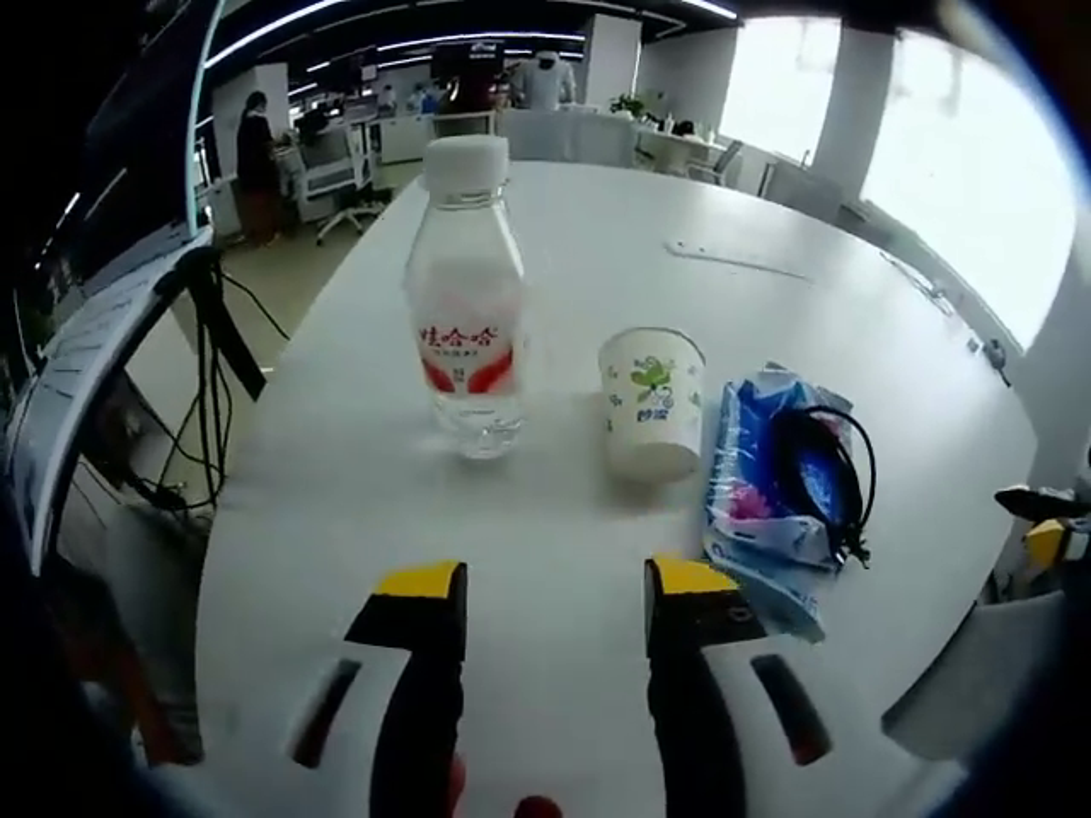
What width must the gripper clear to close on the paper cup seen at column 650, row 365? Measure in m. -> 0.056 m
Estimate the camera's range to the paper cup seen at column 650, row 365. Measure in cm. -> 20.2 cm
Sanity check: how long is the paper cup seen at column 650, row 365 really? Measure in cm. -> 9.3 cm
